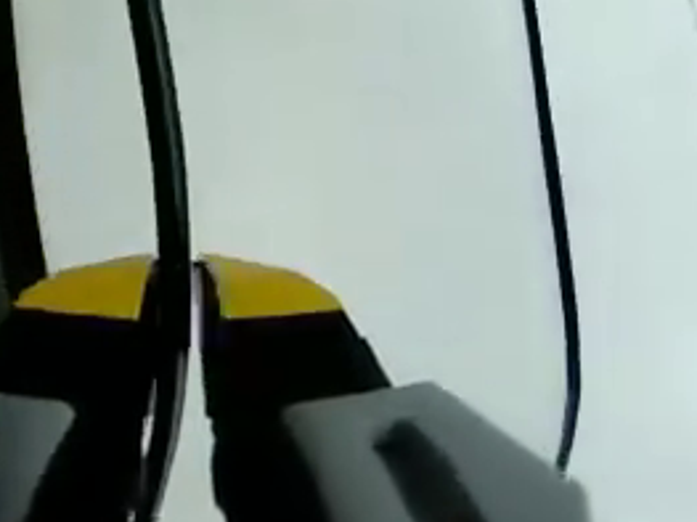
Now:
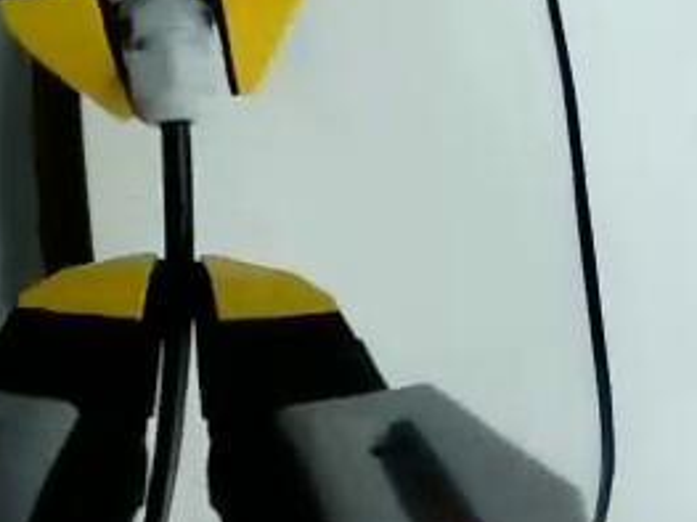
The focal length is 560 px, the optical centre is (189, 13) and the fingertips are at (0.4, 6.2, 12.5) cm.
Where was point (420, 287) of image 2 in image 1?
[374, 207]
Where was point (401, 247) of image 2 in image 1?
[353, 161]
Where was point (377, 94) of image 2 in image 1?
out of view
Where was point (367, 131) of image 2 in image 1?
[315, 30]
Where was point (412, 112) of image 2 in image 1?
[362, 14]
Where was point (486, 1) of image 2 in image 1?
out of view
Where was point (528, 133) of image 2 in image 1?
[487, 45]
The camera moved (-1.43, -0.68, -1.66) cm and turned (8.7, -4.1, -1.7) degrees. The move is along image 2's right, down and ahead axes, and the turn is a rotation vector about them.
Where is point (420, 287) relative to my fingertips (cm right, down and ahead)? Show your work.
Match in image 1: (374, 207)
Lens distortion: too large to triangulate
Estimated depth ~ 20.7 cm
Right of the camera ~ 10.0 cm
Down from the camera ~ 11.9 cm
Offset = (right, down, depth) - fingertips = (10.0, 11.9, 20.7) - (0.4, 6.2, 12.5) = (9.6, 5.7, 8.2) cm
Is that point where the fingertips would close? no
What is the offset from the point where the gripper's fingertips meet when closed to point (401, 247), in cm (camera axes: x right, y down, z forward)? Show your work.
Match in image 1: (353, 161)
Lens distortion: too large to triangulate
Estimated depth ~ 21.5 cm
Right of the camera ~ 9.2 cm
Down from the camera ~ 10.1 cm
Offset = (right, down, depth) - fingertips = (9.2, 10.1, 21.5) - (0.4, 6.2, 12.5) = (8.8, 3.9, 9.0) cm
Is that point where the fingertips would close? no
